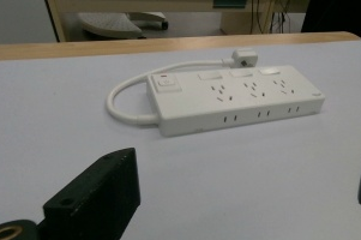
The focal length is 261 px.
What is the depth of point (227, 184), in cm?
24.5
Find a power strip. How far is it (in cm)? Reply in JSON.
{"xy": [236, 98], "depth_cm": 30.3}
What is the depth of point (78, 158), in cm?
24.0
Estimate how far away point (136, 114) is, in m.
0.296
